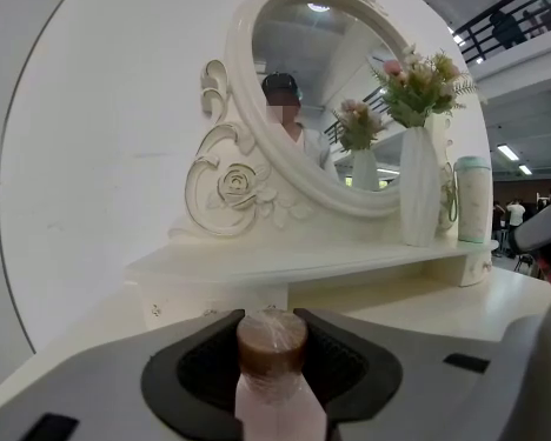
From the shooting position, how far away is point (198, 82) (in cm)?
24.9

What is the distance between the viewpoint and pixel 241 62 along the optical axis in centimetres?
24.7

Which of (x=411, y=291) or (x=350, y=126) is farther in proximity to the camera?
(x=350, y=126)

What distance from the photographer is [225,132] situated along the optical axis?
0.861 ft

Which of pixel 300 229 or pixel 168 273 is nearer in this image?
pixel 168 273

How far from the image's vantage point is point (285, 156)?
27.6cm

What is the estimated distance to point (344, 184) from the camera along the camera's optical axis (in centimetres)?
30.3

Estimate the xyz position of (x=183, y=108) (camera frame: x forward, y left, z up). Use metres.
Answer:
(0.250, 0.154, 0.189)

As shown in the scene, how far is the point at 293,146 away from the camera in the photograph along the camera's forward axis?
0.277 metres

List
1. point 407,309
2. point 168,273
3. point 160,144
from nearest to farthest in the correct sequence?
point 168,273 → point 407,309 → point 160,144

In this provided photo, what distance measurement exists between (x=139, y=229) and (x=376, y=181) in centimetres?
46.4

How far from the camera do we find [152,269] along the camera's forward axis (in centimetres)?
16.2

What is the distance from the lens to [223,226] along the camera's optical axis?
0.892 feet

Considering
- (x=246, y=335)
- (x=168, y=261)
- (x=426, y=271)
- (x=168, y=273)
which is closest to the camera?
(x=246, y=335)

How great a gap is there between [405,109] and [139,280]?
1.502ft

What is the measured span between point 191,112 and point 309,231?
0.938 feet

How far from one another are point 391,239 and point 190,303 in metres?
0.351

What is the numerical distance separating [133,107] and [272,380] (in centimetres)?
42.2

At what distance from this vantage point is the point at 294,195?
0.968 feet

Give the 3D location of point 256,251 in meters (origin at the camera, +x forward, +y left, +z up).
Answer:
(0.255, 0.028, -0.045)

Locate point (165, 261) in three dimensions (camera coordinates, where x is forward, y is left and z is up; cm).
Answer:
(19.3, 13.5, -5.0)

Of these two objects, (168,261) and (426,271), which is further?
(426,271)

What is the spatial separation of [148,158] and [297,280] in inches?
11.71
